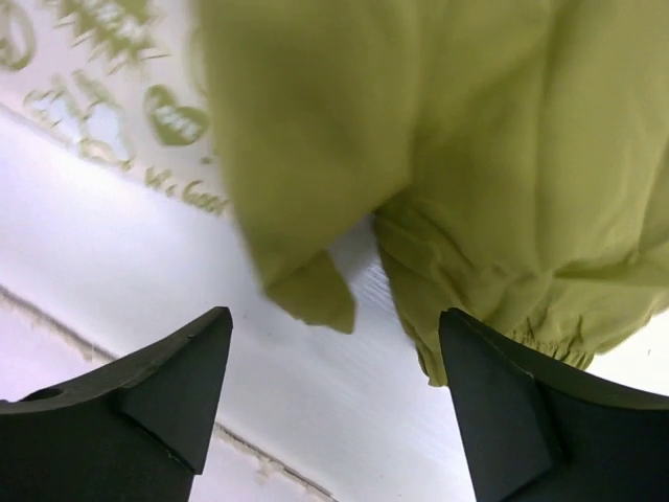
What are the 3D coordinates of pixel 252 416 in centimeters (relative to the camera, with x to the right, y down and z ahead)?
(-5.4, 9.7, 24.7)

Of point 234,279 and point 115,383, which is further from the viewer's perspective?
point 234,279

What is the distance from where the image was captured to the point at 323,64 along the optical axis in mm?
140

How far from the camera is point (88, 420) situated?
65mm

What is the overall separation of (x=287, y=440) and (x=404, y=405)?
0.08 m

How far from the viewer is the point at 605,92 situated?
0.13 metres

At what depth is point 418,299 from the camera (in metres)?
0.16

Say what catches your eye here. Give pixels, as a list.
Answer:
- elastic cuff (523, 335)

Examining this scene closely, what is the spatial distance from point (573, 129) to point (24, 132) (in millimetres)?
256

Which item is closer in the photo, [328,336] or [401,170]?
[401,170]

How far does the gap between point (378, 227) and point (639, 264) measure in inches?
3.99

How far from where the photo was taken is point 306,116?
0.490ft

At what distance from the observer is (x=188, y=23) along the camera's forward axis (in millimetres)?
174

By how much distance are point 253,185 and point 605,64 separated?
129mm

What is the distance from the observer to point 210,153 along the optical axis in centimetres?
19.3

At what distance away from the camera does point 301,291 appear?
0.632ft

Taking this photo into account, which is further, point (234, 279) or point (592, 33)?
point (234, 279)

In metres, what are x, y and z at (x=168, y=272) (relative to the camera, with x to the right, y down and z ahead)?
(-0.095, 0.009, 0.225)
